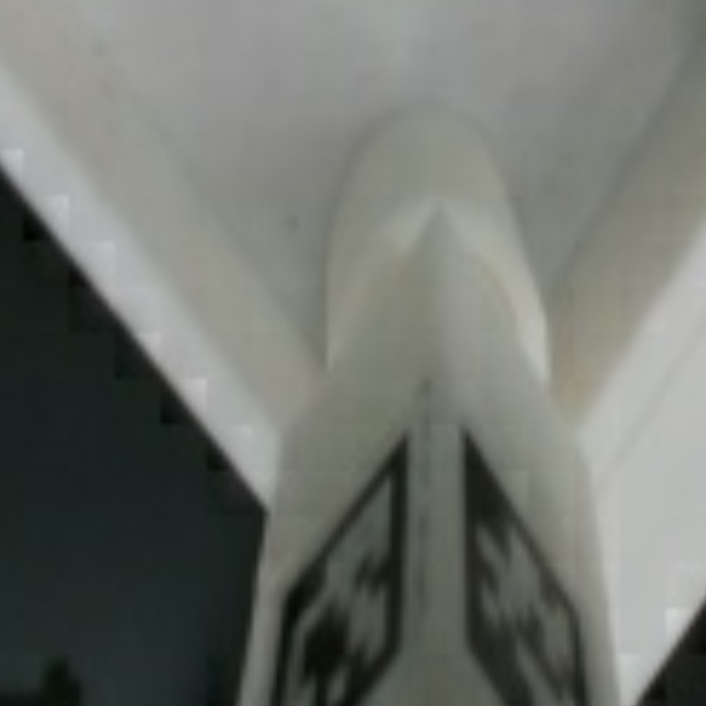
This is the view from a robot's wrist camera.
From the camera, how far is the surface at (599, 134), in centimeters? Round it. 15 centimeters
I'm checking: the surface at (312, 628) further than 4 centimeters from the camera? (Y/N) Y
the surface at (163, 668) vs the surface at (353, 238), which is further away the surface at (163, 668)
